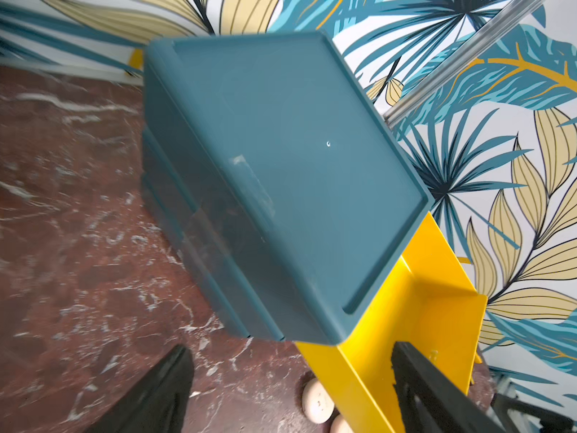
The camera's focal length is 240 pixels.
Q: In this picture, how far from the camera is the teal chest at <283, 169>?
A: Approx. 6.5 in.
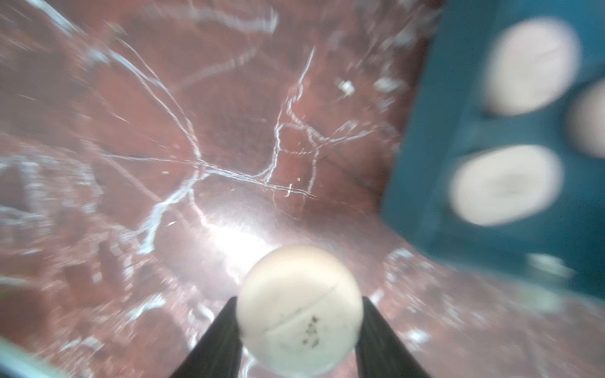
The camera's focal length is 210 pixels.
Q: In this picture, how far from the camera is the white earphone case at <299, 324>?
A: Approx. 3.0 in.
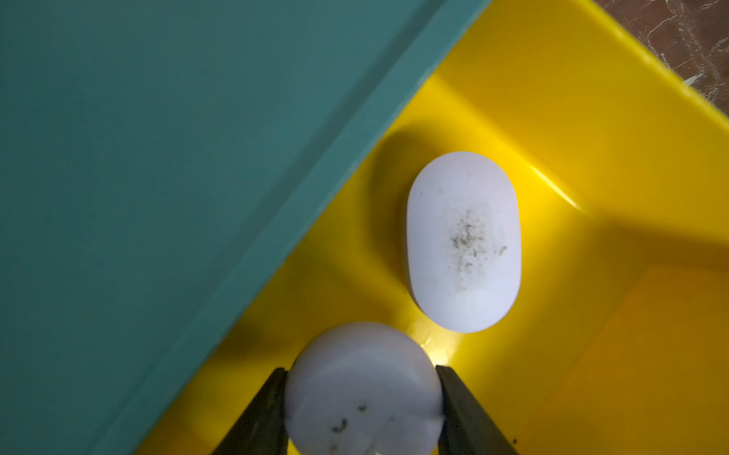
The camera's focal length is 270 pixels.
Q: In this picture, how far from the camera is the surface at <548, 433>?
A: Approx. 4.4 in.
